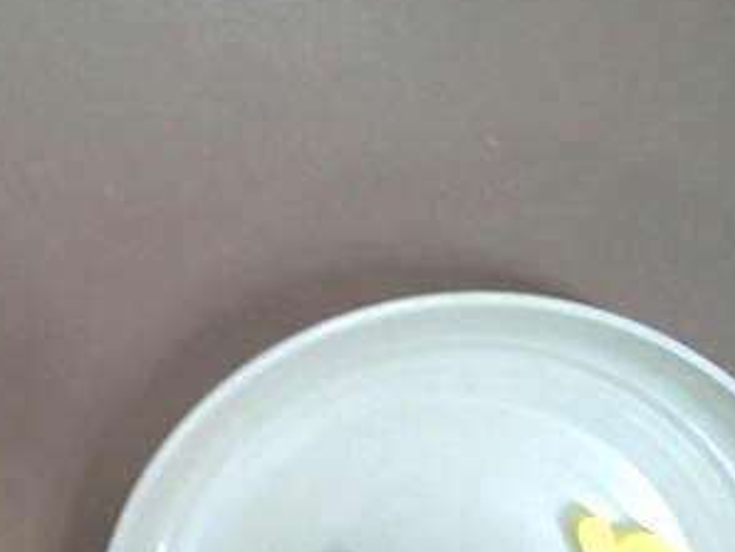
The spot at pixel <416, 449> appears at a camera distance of 25.9 cm.
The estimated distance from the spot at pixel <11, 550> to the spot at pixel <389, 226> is 14.2 cm.
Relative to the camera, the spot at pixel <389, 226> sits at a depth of 26.7 cm.
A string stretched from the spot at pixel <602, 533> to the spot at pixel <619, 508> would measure 0.8 cm.
